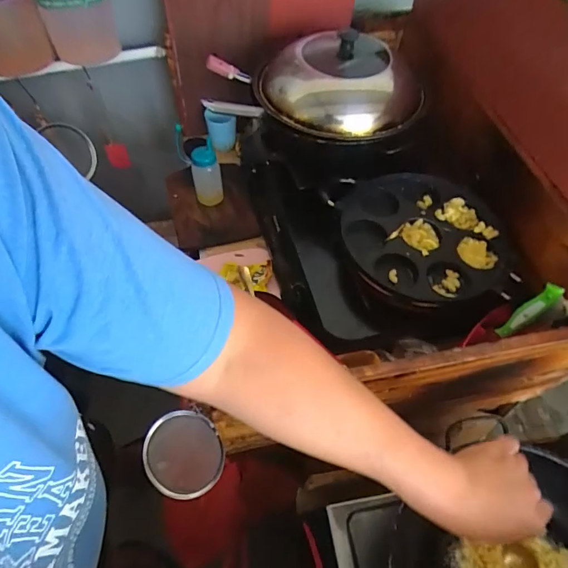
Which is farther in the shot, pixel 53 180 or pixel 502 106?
pixel 502 106

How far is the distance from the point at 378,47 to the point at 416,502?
747 mm

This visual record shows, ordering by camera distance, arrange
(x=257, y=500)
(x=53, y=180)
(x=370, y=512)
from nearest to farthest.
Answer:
(x=53, y=180) → (x=370, y=512) → (x=257, y=500)

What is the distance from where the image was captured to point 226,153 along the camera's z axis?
1.05m

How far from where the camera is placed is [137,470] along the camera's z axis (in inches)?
46.79

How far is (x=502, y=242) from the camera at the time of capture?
69.3 cm

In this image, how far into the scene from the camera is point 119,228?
0.25 meters

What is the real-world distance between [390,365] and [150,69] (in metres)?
0.90

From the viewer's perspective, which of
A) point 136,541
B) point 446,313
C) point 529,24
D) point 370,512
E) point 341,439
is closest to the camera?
point 341,439

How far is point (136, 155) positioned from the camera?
1.20 m

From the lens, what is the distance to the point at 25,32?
88.1 centimetres

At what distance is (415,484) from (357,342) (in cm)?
33.7

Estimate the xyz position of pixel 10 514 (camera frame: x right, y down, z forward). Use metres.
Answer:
(-0.176, 0.148, 0.267)

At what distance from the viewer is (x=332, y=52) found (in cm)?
73.5

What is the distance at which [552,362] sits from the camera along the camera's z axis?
0.57m

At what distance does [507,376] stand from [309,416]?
15.66 inches

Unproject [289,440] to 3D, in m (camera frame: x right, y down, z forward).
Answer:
(0.004, 0.131, 0.350)

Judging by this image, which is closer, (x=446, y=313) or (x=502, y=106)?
(x=446, y=313)

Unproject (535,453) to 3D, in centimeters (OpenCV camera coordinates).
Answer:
(30.8, 20.8, 51.0)

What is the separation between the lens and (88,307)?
238 millimetres

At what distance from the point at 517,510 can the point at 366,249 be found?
0.42 meters

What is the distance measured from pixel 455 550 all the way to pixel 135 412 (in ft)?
3.20

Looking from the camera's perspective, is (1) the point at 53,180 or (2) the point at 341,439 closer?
(1) the point at 53,180
